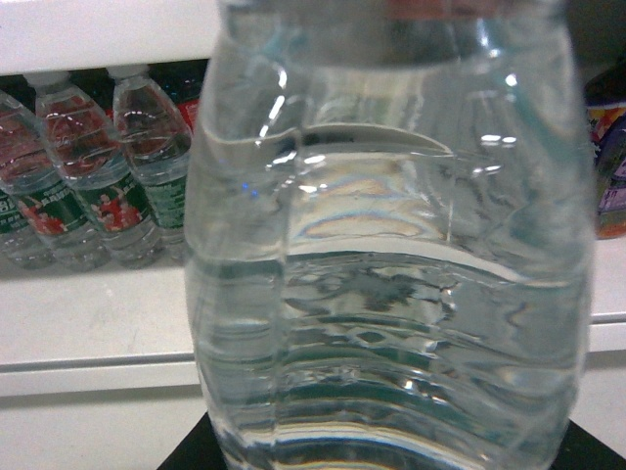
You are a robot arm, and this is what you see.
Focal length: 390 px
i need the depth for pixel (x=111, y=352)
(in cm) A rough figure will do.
37 centimetres.

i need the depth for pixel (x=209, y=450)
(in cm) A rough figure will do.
6 centimetres.

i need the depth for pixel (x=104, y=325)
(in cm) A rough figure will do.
40 centimetres.

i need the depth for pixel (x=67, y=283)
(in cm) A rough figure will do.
44 centimetres.

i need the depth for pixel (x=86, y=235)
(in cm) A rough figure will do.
41 centimetres.

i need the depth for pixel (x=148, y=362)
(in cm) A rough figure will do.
36 centimetres.

